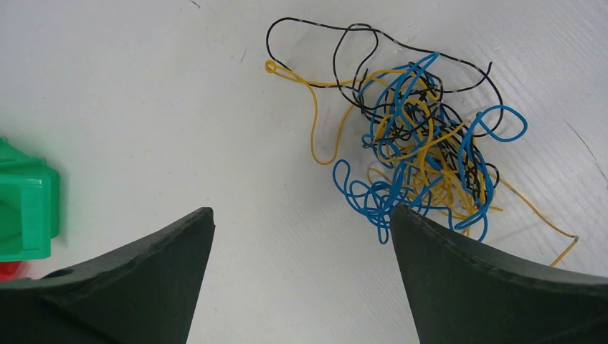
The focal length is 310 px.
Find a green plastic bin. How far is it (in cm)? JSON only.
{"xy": [28, 179], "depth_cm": 36.8}
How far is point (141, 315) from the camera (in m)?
0.083
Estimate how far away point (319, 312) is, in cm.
29.3
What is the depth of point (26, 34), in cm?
38.8
